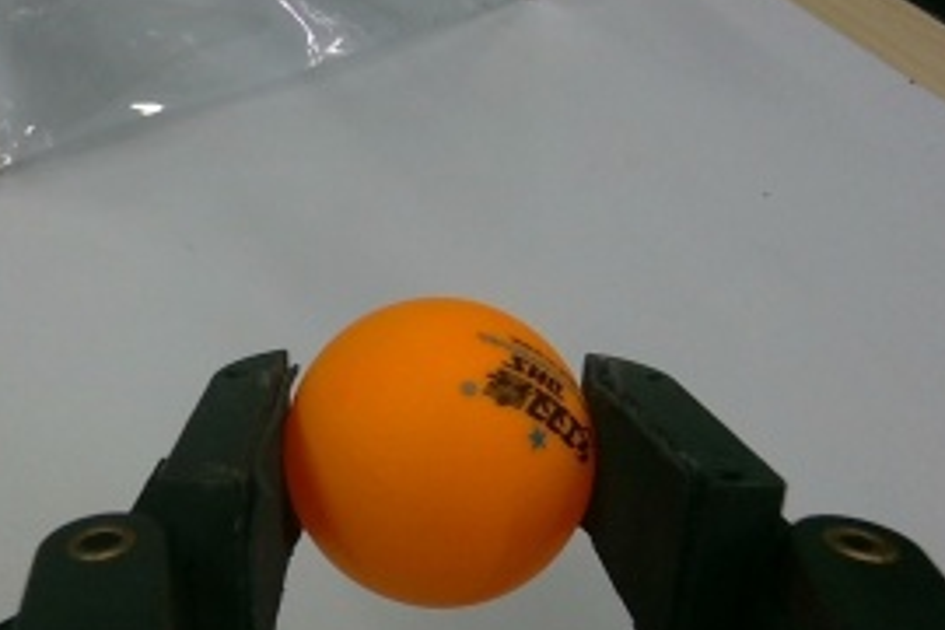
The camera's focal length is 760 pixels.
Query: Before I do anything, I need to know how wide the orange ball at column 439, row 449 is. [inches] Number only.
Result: 1.4
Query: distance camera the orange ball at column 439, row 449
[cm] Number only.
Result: 8.3
